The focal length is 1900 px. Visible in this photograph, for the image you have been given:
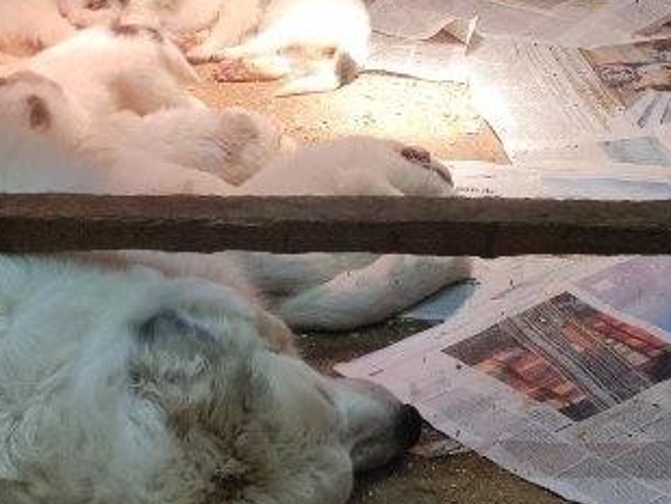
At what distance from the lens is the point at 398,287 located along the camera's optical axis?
3.28 m

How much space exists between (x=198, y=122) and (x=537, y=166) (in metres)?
0.69

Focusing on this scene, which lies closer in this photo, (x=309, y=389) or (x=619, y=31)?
(x=309, y=389)

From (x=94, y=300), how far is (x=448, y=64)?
5.43 ft

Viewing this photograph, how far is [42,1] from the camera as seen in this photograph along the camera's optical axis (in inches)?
160

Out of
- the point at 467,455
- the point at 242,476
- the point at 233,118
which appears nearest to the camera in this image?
the point at 242,476

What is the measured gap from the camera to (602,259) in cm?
342

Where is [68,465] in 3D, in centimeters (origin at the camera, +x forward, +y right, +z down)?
(248, -35, 28)

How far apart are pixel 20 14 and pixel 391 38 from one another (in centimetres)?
85

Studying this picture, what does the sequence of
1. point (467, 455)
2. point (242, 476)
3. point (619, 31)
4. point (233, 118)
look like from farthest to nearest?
point (619, 31) > point (233, 118) > point (467, 455) > point (242, 476)

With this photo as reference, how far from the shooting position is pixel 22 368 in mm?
2595

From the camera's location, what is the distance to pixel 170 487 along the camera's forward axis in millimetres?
2446

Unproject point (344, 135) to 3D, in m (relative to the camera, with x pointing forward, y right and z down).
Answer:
(3.82, 0.02, -0.23)

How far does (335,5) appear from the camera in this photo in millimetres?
4107

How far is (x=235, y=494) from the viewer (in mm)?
2495

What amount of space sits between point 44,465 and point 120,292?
34cm

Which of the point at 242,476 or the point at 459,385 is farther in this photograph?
the point at 459,385

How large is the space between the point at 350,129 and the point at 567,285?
78 cm

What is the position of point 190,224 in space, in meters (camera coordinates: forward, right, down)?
(2.74, -0.21, -0.04)

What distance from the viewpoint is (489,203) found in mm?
2763

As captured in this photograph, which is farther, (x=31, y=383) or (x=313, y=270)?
(x=313, y=270)

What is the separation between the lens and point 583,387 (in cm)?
308

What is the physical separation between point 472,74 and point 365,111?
28cm
